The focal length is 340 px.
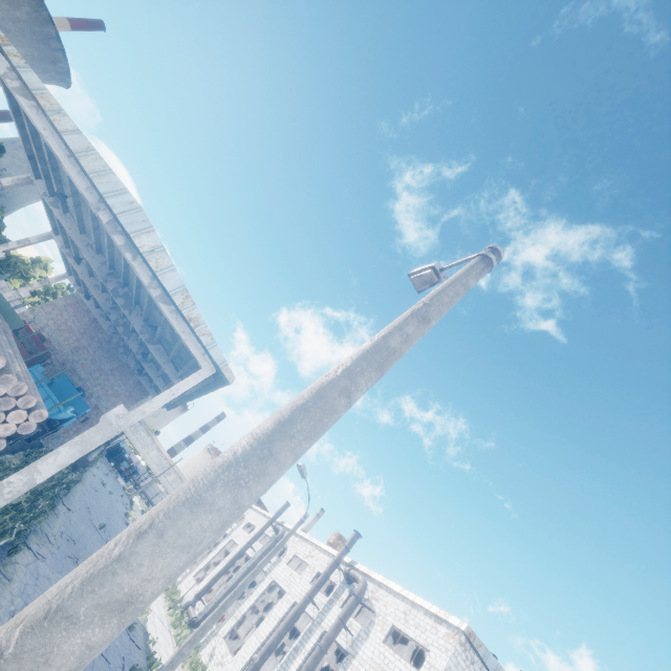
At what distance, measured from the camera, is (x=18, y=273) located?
51.3m

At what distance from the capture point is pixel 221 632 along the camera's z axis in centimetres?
2688

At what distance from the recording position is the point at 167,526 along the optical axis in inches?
70.5

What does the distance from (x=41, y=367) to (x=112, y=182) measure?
11933 mm

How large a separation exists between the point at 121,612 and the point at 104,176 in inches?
567

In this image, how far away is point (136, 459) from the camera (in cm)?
7850

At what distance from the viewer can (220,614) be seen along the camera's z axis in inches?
592

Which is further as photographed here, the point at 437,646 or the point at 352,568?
the point at 352,568

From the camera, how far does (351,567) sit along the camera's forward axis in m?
23.5

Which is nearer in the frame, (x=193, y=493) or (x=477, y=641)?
(x=193, y=493)

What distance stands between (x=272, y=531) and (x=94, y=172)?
36.6 metres

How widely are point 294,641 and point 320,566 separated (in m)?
29.1

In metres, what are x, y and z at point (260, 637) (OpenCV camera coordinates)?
(-5.40, 21.78, 24.16)

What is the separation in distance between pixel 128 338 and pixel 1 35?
15756 millimetres

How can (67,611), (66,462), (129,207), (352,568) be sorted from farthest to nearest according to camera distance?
(352,568), (129,207), (66,462), (67,611)

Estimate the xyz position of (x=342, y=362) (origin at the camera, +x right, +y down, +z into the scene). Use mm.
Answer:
(57, 222, 2791)

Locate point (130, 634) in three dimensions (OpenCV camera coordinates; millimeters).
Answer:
(-9675, 14129, 15836)

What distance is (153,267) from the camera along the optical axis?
12.1 m

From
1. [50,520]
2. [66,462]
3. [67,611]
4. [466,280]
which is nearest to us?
[67,611]

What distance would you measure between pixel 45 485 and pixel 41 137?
1776 cm

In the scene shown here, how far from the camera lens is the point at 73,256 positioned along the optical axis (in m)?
21.8

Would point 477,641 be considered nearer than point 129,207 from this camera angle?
No

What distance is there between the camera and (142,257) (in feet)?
40.1
